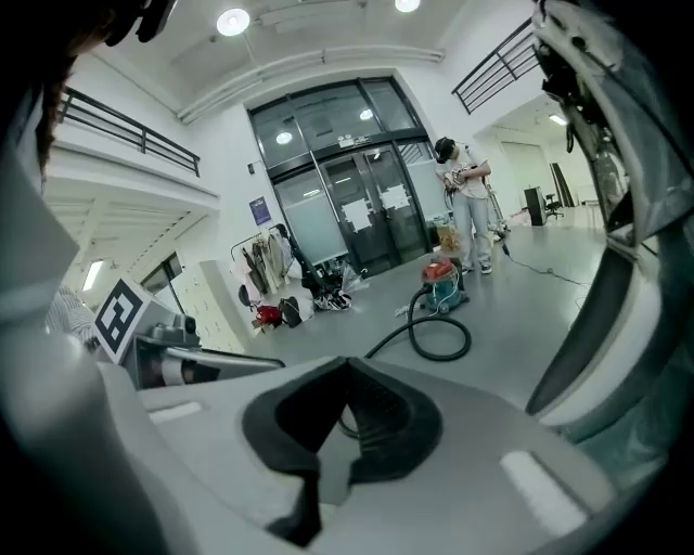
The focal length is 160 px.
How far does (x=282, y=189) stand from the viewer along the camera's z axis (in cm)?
285.1

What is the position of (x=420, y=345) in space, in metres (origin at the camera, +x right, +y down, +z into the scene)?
(0.529, 0.505, 1.099)

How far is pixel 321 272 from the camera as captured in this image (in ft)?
10.460

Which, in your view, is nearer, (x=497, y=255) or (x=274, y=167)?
(x=497, y=255)

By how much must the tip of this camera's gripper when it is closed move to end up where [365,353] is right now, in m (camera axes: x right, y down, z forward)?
(0.150, 0.576, 1.150)

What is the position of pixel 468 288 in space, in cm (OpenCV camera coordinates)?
(127.3, 12.7, 149.9)

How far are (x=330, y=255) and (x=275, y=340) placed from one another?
181.9cm

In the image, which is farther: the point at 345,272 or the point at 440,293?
the point at 345,272

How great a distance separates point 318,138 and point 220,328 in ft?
13.471

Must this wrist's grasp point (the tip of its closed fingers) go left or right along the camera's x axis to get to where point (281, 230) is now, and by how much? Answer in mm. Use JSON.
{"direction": "left", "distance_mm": 1047}

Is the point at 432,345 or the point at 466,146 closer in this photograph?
the point at 432,345

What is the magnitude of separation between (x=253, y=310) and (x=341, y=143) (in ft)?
11.434

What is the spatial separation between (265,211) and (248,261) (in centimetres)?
93.3

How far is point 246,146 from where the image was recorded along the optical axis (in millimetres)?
2298

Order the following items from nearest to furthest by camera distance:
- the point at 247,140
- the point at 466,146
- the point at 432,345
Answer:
the point at 432,345 → the point at 466,146 → the point at 247,140

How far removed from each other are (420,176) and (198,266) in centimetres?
460.3

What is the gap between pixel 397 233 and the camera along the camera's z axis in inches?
124.68

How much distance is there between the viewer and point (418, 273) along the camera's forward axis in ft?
8.053

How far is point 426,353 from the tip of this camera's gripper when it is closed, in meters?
1.101

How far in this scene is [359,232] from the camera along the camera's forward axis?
3.097 metres

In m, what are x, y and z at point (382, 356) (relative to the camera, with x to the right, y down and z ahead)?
(0.256, 0.601, 1.154)

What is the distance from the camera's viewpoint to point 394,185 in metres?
2.993

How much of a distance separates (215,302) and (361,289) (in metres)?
2.534

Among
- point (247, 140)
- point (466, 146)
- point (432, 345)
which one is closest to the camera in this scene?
point (432, 345)

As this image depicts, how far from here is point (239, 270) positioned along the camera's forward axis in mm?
2363

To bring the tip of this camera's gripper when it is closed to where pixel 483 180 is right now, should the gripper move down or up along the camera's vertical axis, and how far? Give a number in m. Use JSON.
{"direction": "up", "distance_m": 1.124}

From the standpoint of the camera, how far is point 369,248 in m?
3.176
